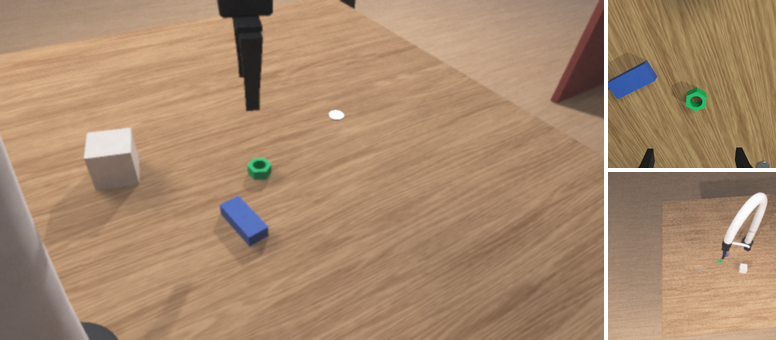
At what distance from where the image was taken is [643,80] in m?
0.25

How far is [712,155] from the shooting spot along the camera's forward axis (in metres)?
0.31

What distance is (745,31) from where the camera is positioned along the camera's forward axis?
0.23m

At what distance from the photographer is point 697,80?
26.1 cm

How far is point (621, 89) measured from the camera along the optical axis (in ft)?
0.83

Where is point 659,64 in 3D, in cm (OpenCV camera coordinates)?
(-4.1, -2.4, 25.4)

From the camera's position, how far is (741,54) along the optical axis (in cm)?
24.4

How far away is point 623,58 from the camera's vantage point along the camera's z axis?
0.25 metres

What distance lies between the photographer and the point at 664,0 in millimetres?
222

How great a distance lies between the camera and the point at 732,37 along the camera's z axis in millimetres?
236
